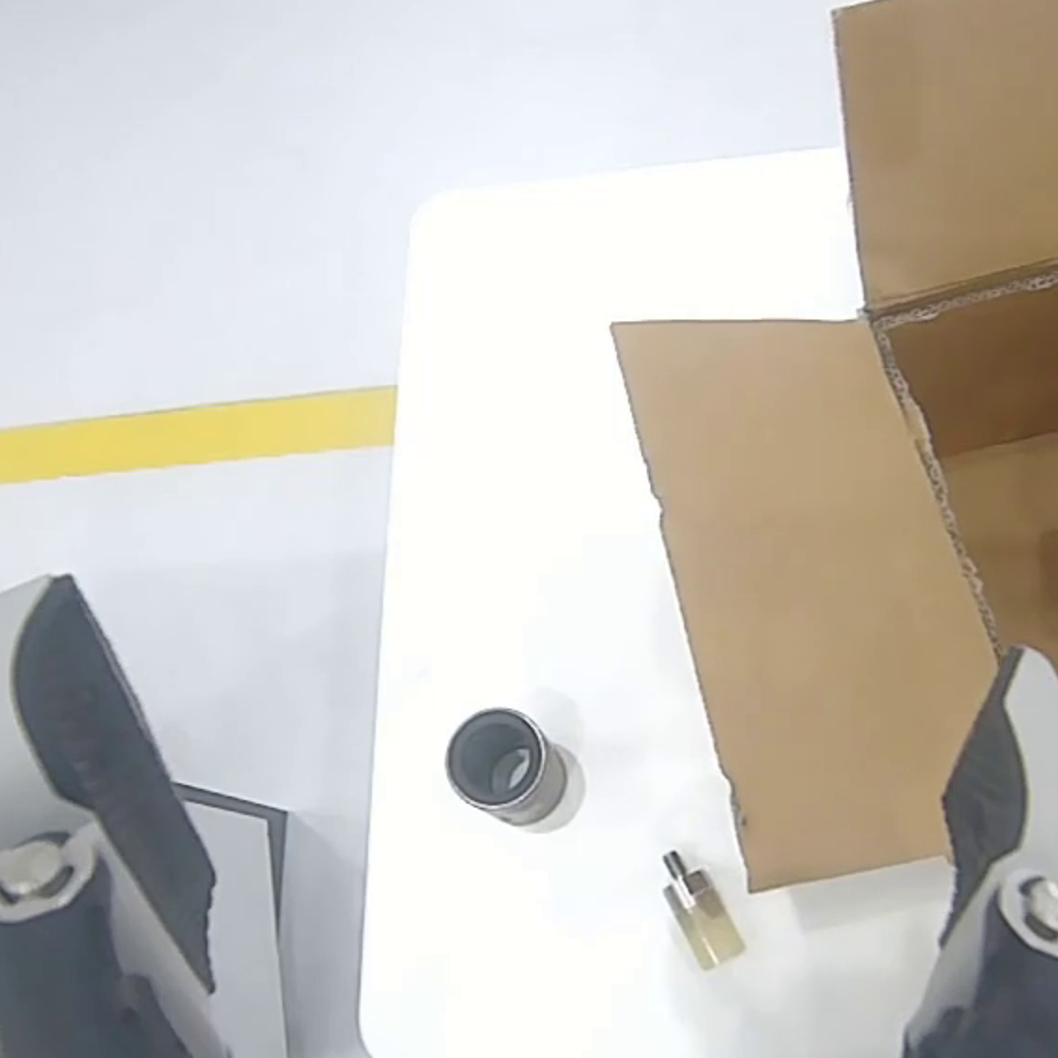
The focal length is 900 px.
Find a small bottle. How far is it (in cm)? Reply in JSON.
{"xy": [694, 901], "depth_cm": 47.0}
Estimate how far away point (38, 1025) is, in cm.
7.5
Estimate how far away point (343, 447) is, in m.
1.307
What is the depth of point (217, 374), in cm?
138.0
